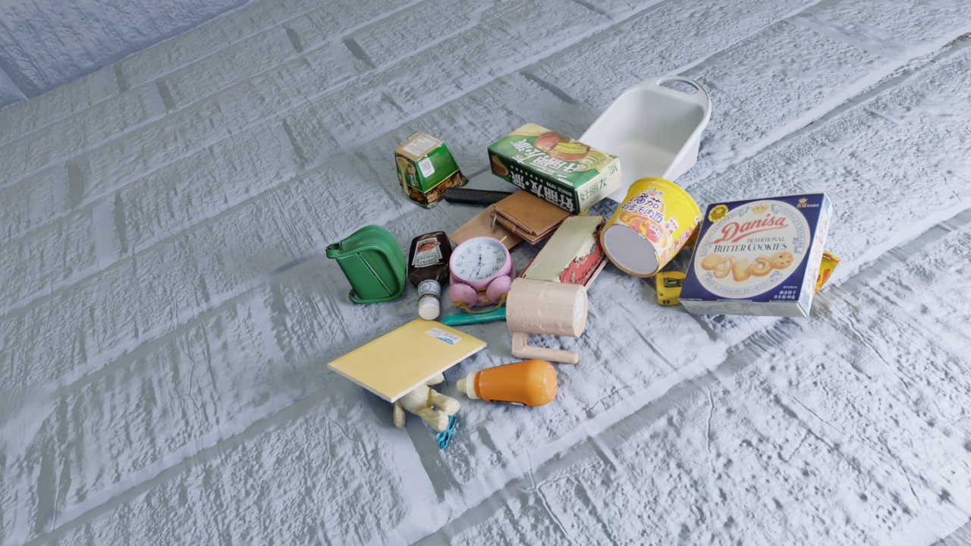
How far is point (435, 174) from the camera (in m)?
1.378
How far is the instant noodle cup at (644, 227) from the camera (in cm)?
110.9
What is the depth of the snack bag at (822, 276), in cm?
108.1
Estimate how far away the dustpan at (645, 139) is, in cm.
128.7
